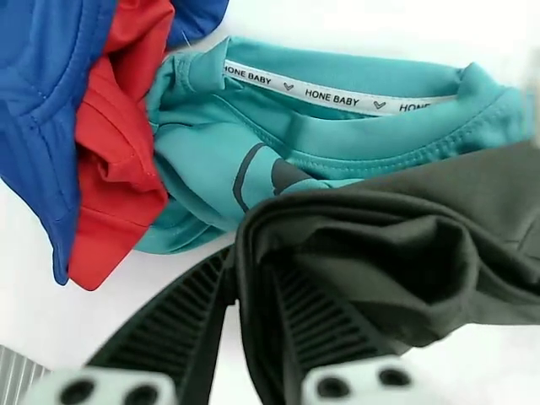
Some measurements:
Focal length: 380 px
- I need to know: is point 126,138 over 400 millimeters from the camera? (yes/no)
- No.
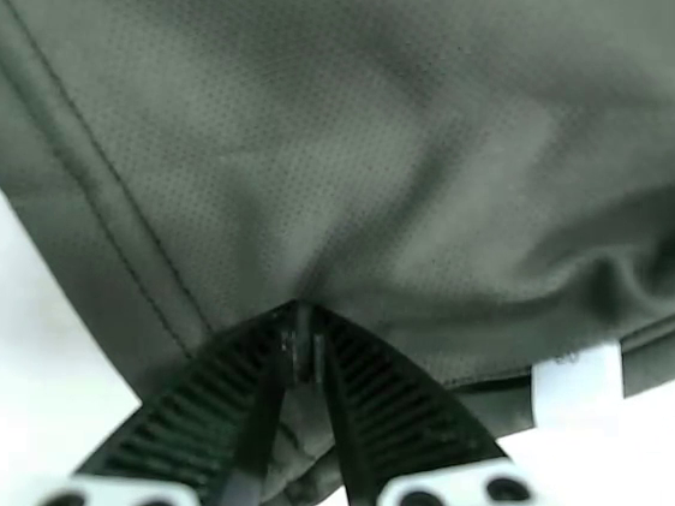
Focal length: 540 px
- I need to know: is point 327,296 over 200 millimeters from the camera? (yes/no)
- No.
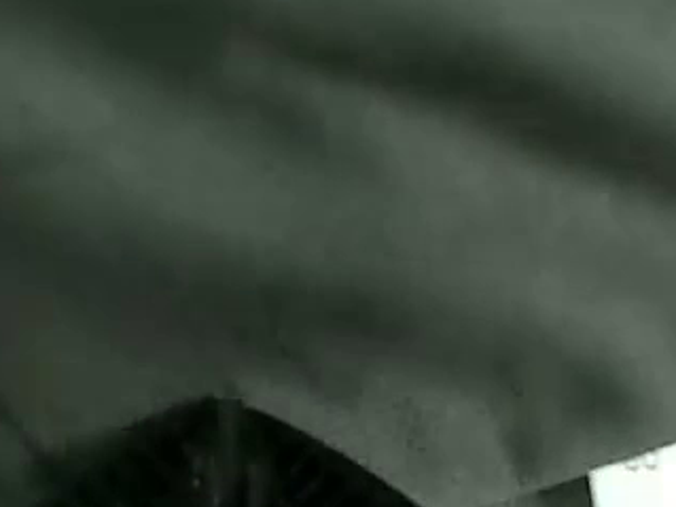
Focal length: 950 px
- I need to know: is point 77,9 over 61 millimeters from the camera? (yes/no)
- Yes.
